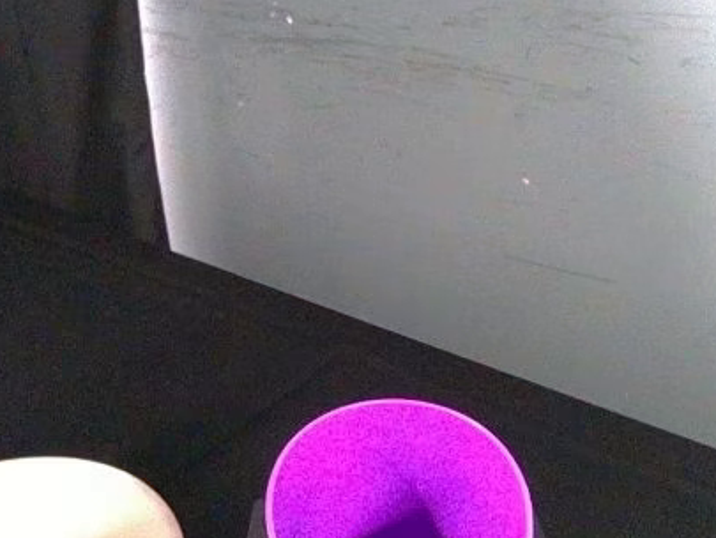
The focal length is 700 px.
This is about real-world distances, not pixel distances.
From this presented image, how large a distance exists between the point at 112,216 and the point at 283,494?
0.880m

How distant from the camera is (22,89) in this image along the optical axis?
87.5cm

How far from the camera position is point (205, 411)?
441 millimetres

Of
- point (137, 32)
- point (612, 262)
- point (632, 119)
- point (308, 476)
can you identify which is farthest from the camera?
point (137, 32)

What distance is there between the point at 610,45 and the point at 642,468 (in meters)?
0.413

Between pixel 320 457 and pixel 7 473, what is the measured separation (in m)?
0.183

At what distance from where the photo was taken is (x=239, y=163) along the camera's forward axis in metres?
0.973

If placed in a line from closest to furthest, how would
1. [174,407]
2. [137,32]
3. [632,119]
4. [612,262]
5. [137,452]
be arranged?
[137,452], [174,407], [632,119], [612,262], [137,32]

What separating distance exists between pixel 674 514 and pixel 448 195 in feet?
1.598

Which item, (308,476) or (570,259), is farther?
(570,259)

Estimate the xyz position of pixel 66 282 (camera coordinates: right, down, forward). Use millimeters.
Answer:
(-250, 11, 590)

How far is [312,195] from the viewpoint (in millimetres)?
918

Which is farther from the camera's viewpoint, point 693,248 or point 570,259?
point 570,259

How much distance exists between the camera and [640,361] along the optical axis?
747mm

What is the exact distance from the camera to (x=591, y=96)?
674 mm

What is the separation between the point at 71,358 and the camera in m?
0.490

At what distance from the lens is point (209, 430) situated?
424 millimetres

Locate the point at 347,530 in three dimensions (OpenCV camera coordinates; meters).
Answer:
(-0.003, 0.063, 0.169)

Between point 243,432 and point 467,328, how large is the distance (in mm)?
480

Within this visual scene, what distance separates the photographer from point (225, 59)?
3.020 feet

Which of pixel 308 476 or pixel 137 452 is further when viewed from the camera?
pixel 137 452

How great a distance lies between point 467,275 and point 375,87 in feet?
0.800

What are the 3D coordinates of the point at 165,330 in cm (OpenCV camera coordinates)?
(-14.6, 4.6, 52.3)
